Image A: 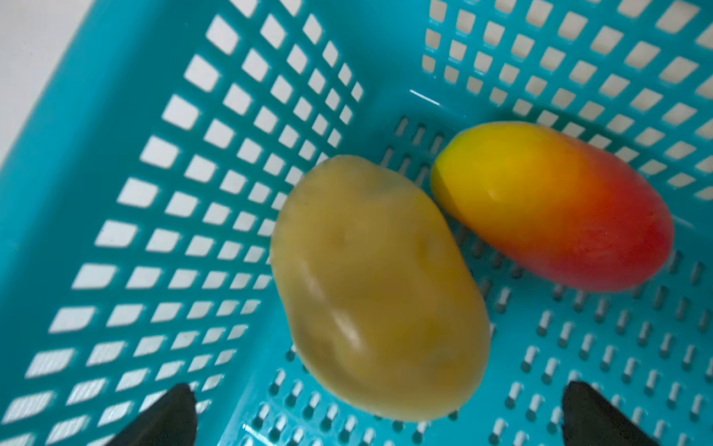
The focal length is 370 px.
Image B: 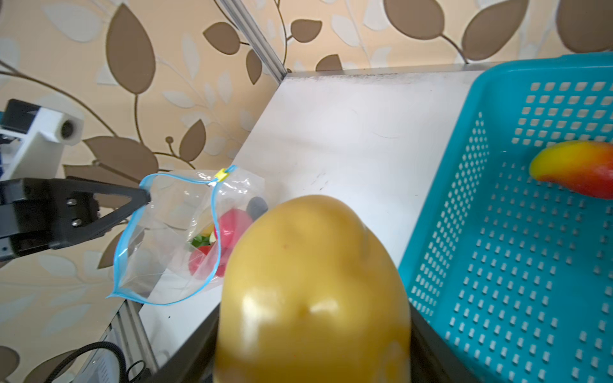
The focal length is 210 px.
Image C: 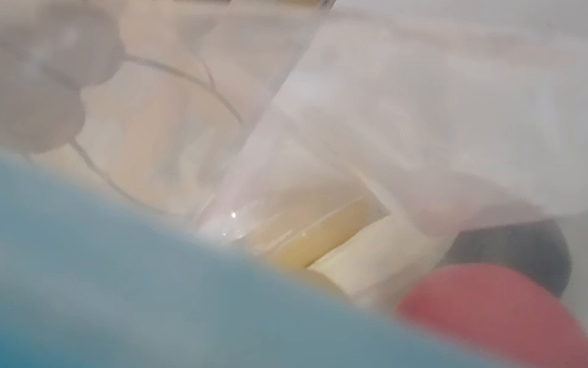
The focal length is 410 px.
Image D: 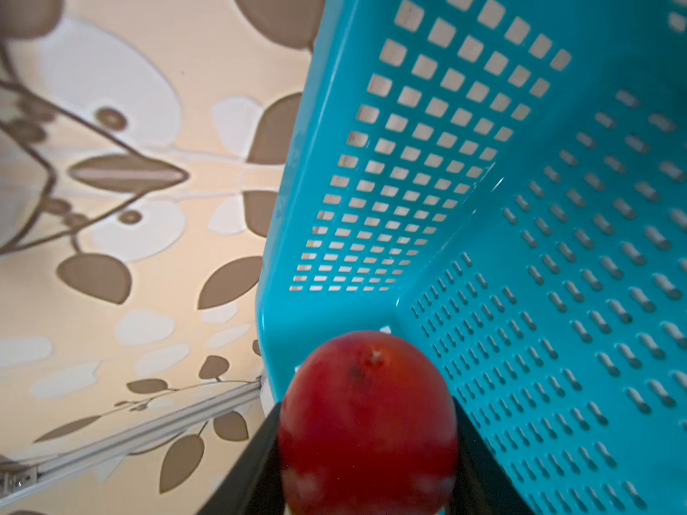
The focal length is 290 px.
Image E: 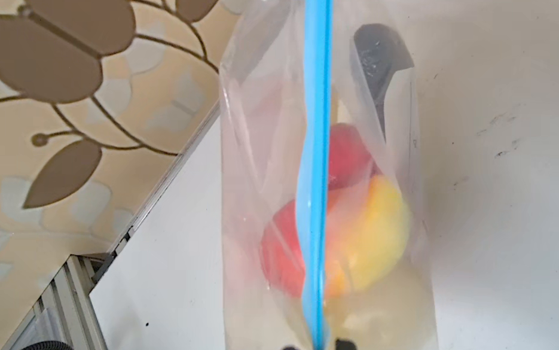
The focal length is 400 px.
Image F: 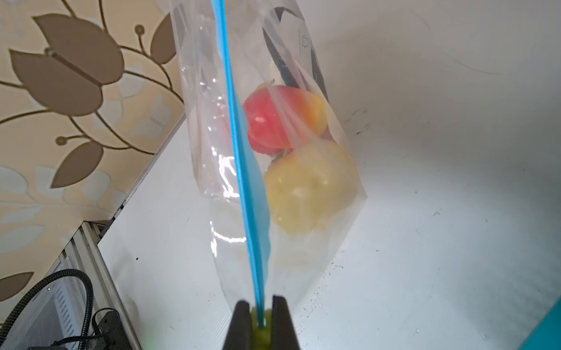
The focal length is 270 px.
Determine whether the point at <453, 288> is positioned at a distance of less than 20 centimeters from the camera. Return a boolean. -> False
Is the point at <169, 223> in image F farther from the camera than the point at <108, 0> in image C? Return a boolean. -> True
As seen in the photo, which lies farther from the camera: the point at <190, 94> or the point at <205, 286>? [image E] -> The point at <190, 94>.
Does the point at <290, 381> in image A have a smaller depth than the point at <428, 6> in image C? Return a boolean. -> True
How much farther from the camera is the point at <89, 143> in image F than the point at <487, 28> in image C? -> 18.6 centimeters.
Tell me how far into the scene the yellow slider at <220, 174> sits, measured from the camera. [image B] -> 23.9 centimeters.
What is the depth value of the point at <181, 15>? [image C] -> 37.2 centimeters.
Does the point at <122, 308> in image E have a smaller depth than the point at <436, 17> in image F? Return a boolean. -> False
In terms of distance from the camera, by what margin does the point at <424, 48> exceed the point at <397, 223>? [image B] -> 9.6 centimeters.
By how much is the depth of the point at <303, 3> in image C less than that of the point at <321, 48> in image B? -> 7.5 centimeters.
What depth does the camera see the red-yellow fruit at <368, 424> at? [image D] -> 6.7 centimeters.
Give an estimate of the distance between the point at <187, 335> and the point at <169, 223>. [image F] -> 16.6 centimeters.
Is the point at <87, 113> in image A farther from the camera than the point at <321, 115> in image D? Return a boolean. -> False
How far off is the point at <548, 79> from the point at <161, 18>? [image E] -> 43.0 centimeters.
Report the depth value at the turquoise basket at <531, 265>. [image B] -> 23.0 centimeters.
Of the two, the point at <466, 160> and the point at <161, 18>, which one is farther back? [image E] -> The point at <161, 18>.
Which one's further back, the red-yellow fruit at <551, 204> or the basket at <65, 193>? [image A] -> The red-yellow fruit.
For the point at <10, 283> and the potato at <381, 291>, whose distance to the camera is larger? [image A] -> The potato at <381, 291>.
